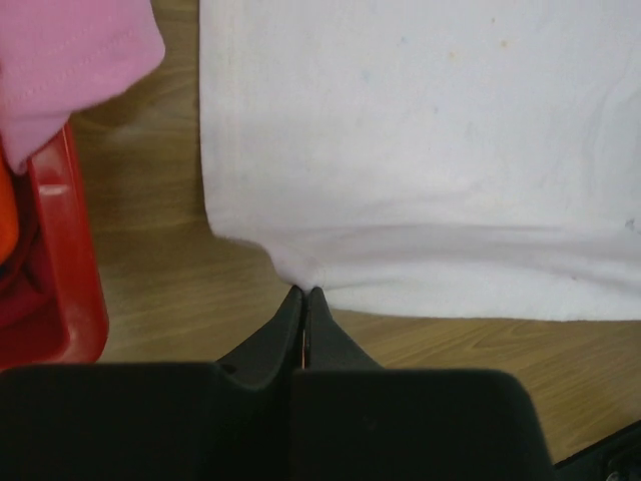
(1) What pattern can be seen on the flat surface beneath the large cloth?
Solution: The surface has a streaky wood-grain pattern.
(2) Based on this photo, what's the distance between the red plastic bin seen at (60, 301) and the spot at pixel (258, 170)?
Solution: About 13.0cm.
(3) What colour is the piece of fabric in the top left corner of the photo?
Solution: The fabric in the top left corner is pink.
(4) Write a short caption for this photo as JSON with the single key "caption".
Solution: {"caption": "A dark gripper at the edge of a white cloth on a wooden surface, with a red bin to the left"}
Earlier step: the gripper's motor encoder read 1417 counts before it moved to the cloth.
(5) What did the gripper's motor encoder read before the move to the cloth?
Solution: The motor encoder read 1417 counts.
